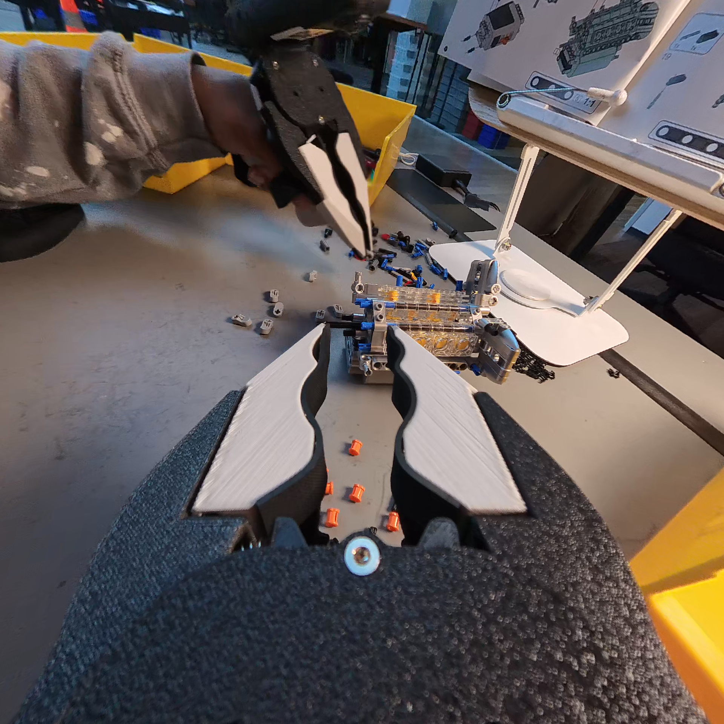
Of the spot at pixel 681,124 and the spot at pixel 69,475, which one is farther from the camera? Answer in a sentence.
Comparing the spot at pixel 69,475 with the spot at pixel 681,124, the object at greater depth is the spot at pixel 681,124.
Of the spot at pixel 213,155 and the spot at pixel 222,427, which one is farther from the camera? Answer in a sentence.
Comparing the spot at pixel 222,427 with the spot at pixel 213,155, the object at greater depth is the spot at pixel 213,155.
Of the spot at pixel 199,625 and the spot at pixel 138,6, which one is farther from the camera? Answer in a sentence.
Comparing the spot at pixel 138,6 with the spot at pixel 199,625, the object at greater depth is the spot at pixel 138,6.
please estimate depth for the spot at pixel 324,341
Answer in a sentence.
The distance from the camera to the spot at pixel 324,341 comes out to 12.5 centimetres.
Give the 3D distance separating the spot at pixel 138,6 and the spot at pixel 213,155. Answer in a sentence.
The Euclidean distance from the spot at pixel 138,6 to the spot at pixel 213,155 measures 257.9 centimetres.
